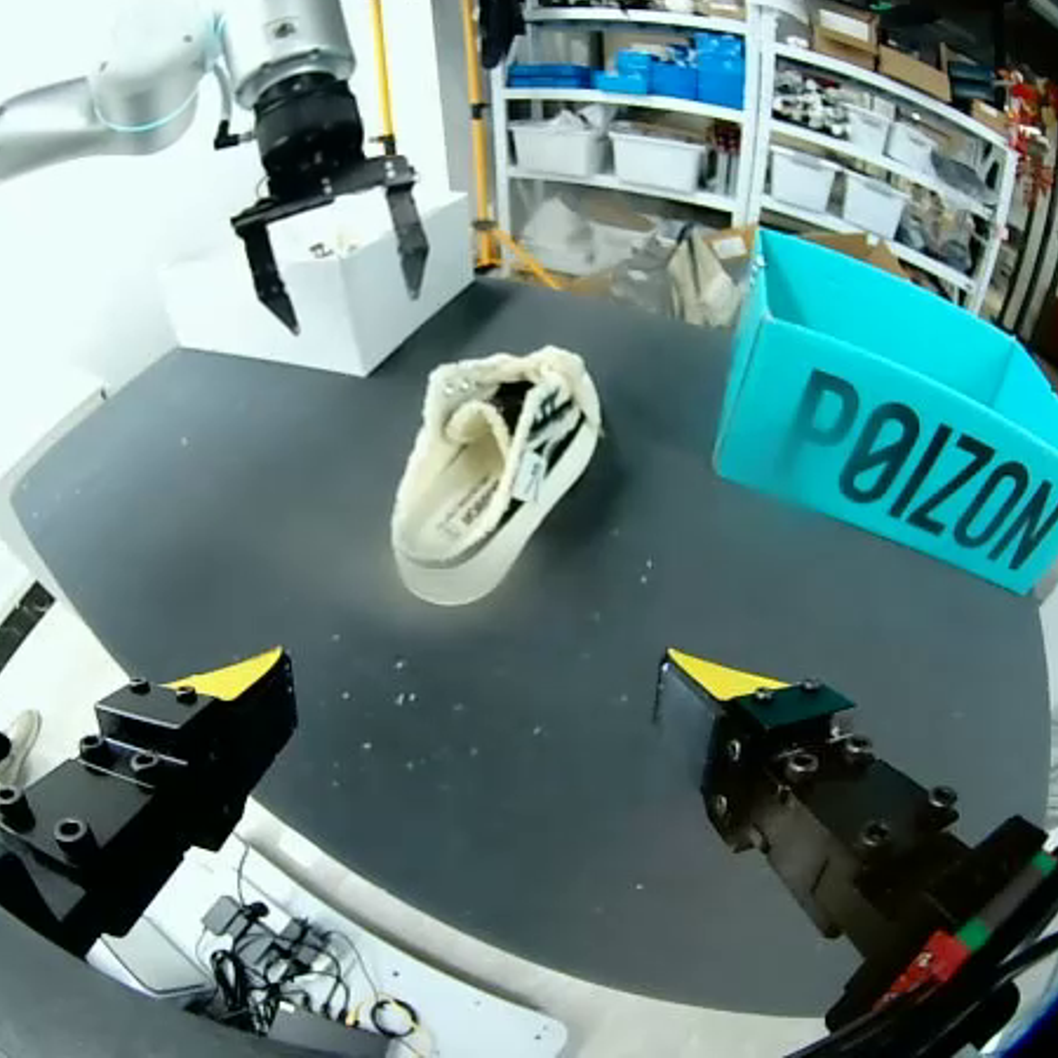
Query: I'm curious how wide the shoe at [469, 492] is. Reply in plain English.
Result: The real-world width of the shoe at [469, 492] is close to 11.2 centimeters.
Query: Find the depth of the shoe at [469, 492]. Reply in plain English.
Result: The shoe at [469, 492] sits 35.7 centimeters from the camera.
